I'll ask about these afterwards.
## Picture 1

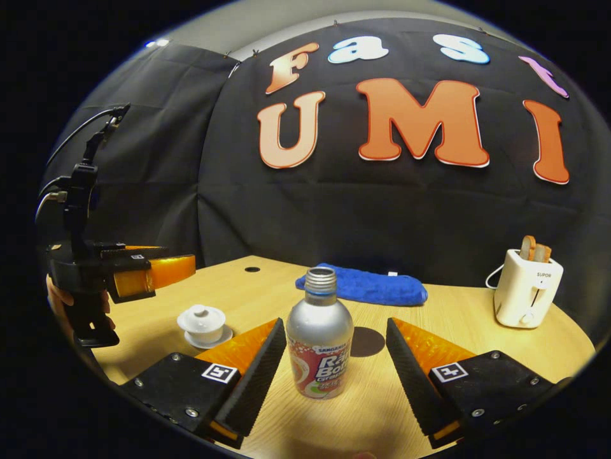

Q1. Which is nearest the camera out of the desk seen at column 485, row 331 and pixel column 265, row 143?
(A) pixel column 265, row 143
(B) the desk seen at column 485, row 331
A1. (B)

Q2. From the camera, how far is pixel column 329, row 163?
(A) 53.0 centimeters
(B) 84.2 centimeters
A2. (A)

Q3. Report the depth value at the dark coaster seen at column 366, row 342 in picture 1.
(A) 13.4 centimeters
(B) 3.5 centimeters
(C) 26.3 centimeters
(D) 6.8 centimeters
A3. (C)

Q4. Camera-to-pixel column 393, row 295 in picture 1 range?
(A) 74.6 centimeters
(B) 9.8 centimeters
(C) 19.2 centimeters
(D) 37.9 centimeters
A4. (D)

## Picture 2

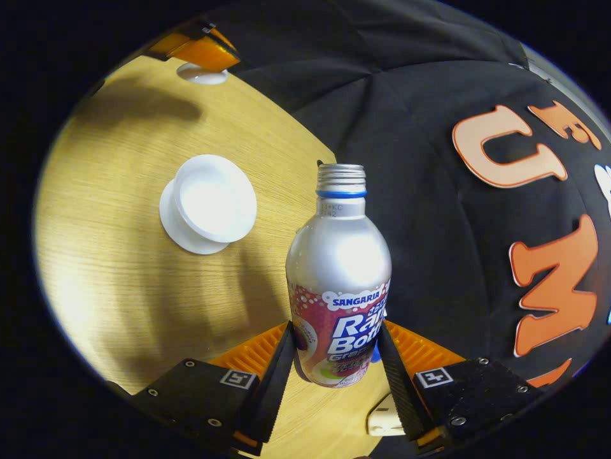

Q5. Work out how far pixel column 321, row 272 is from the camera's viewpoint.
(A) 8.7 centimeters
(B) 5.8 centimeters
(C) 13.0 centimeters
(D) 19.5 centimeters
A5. (A)

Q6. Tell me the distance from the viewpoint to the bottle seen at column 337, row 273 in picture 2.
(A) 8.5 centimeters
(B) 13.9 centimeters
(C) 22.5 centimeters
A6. (A)

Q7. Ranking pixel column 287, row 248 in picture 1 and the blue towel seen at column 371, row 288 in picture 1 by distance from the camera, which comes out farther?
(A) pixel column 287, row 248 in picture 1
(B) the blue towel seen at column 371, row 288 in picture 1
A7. (A)

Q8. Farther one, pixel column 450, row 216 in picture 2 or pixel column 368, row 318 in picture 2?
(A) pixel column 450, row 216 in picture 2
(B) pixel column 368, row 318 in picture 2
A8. (A)

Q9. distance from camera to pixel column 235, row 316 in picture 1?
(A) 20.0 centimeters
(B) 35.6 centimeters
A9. (B)

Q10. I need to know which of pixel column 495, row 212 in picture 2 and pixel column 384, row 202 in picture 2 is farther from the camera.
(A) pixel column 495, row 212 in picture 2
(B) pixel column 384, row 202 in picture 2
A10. (B)

